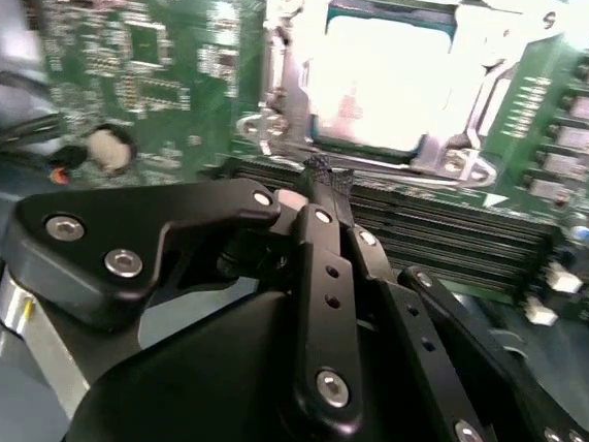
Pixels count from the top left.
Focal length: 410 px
<question>Report the depth value at the spot at pixel (x=37, y=103). I need it in cm.</question>
<answer>approx. 20.7 cm</answer>
<question>Please compute the straight-line distance between the spot at pixel (x=472, y=329) and the spot at pixel (x=528, y=350). I need it in cm.</question>
<answer>approx. 9.4 cm</answer>
<question>Compute the depth of the spot at pixel (x=185, y=220) in camera coordinates. I need it in cm.</question>
<answer>approx. 9.0 cm</answer>
<question>For the spot at pixel (x=274, y=151) and the spot at pixel (x=495, y=32), which is farther from the camera?</question>
<answer>the spot at pixel (x=274, y=151)</answer>
<question>Tell me which of the spot at pixel (x=528, y=350) and the spot at pixel (x=472, y=329) sits nearer to the lens.</question>
<answer>the spot at pixel (x=472, y=329)</answer>
<question>What's the distance from my viewpoint to the spot at pixel (x=210, y=20)? I need it in cm.</question>
<answer>approx. 14.8 cm</answer>
<question>How far is the spot at pixel (x=274, y=151) away from the spot at pixel (x=37, y=103)? I need it in cm.</question>
<answer>approx. 13.5 cm</answer>
